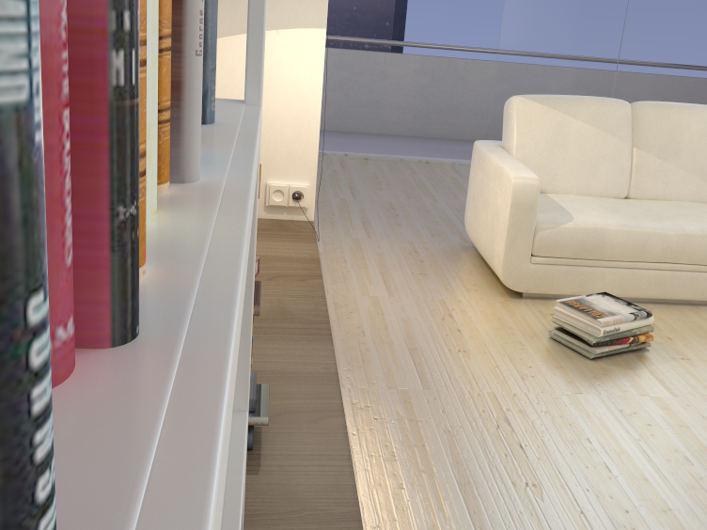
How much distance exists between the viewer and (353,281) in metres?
3.82

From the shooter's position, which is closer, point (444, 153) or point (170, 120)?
point (170, 120)

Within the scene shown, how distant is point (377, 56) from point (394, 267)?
13.0 ft

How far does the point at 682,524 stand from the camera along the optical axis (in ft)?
7.13

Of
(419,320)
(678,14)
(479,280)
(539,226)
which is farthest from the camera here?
(678,14)

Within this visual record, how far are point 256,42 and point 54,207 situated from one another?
2.79ft

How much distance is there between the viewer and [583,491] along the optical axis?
2292 mm

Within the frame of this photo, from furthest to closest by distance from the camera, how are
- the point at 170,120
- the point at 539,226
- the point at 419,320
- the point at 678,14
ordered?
the point at 678,14
the point at 539,226
the point at 419,320
the point at 170,120

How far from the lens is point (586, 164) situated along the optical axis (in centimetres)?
416

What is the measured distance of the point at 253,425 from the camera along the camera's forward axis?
80.4 inches

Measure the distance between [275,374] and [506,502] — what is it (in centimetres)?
75

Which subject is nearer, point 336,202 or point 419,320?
point 419,320

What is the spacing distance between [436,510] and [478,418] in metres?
0.55

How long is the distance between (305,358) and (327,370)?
105mm

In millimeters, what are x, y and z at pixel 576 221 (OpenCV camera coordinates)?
(998, -195, 3703)

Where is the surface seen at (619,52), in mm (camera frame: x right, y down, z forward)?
(2127, -1705, 6621)

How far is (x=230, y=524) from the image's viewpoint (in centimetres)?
101

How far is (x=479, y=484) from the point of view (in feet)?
7.50

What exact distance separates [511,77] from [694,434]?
4.45m

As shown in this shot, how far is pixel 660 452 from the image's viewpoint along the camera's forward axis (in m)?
2.53

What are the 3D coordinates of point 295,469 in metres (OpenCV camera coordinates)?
(-0.14, 0.49, 1.99)

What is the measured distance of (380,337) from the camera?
3.22 metres
